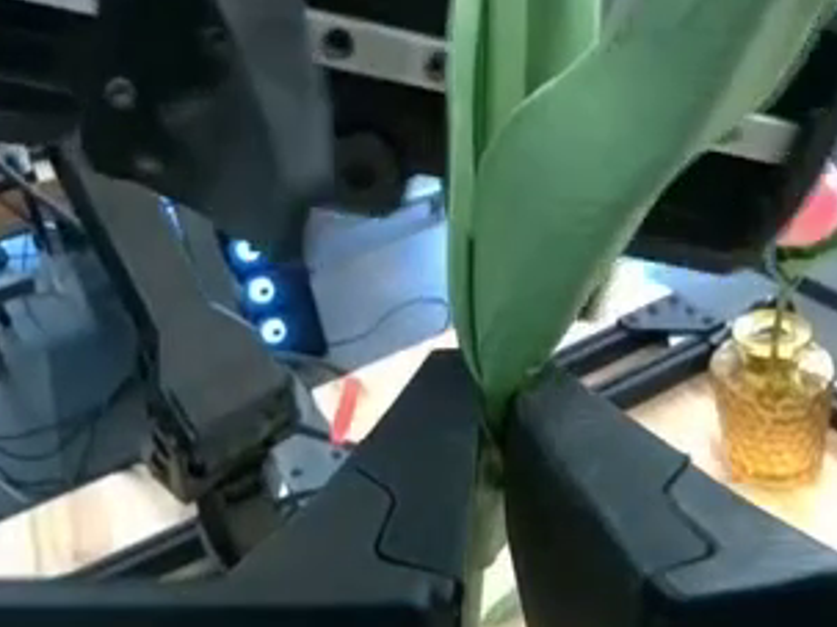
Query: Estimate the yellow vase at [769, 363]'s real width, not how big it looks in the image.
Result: 2.6 inches
